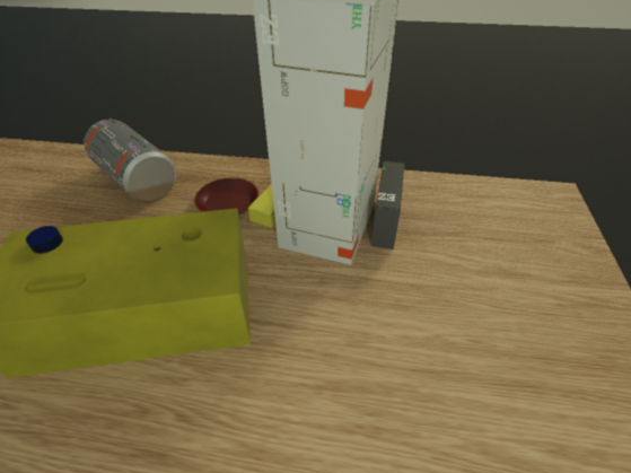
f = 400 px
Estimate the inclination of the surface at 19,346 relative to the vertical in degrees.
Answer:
0
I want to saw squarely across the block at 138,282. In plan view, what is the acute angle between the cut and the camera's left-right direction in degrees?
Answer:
82
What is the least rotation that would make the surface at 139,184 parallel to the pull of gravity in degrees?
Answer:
0
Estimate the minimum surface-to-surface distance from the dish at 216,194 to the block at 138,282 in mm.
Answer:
61
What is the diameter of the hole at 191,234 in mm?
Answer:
18
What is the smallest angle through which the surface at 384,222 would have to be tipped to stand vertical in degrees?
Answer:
0
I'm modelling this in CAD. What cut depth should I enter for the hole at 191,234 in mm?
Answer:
5
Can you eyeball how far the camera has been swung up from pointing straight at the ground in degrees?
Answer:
47
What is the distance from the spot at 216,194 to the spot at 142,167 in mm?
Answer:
90
